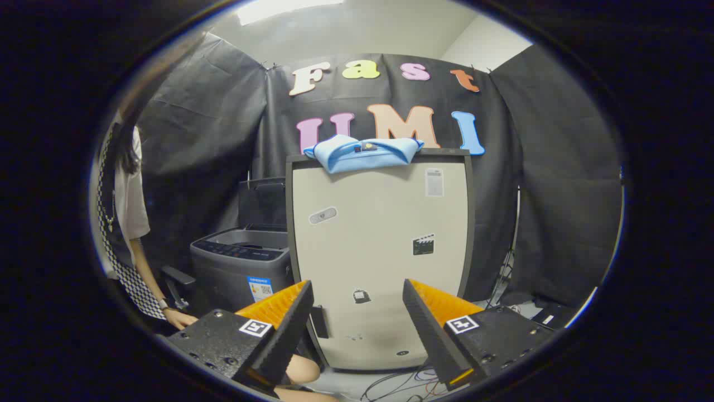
Along the camera's viewing axis, pixel <456, 209> is 31.2 centimeters out.
The distance between the camera and pixel <338, 316> comes out to 32.0 centimeters.
distance from pixel <456, 209> to pixel <338, 316> is roughly 34.3 centimeters
